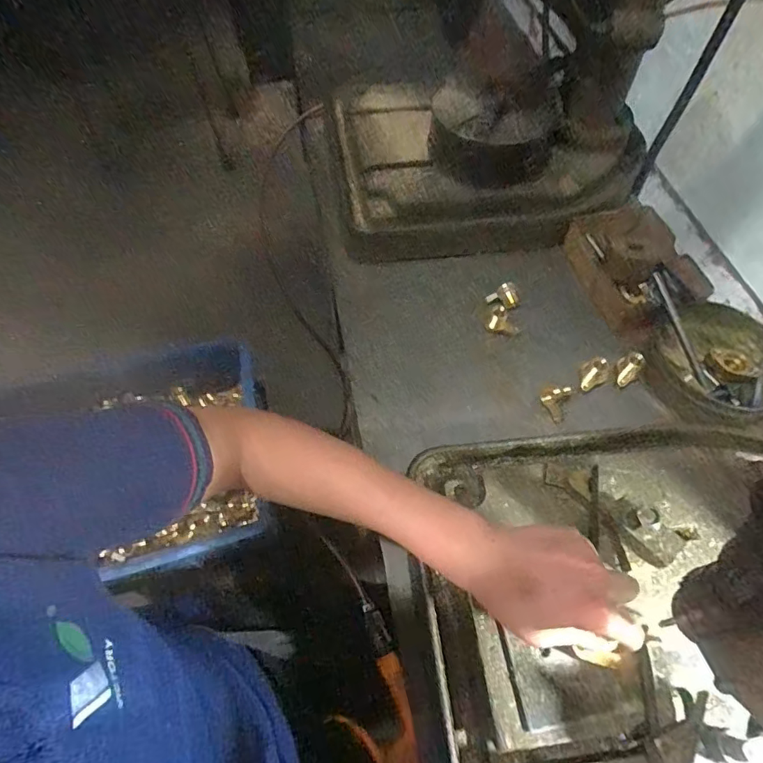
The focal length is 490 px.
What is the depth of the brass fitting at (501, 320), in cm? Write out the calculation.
Opposite edges: (485, 328), (517, 328)
Physical size ≈ 4.2 cm
Size in the image = 517 - 485 = 32 px
Distance from the camera = focal length * physical size / size in the image = 490 * 4.2 / 32 = 64.3 cm
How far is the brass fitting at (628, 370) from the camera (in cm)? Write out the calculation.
Opposite edges: (629, 352), (629, 384)
Physical size ≈ 3.9 cm
Size in the image = 384 - 352 = 32 px
Distance from the camera = focal length * physical size / size in the image = 490 * 3.9 / 32 = 59.7 cm
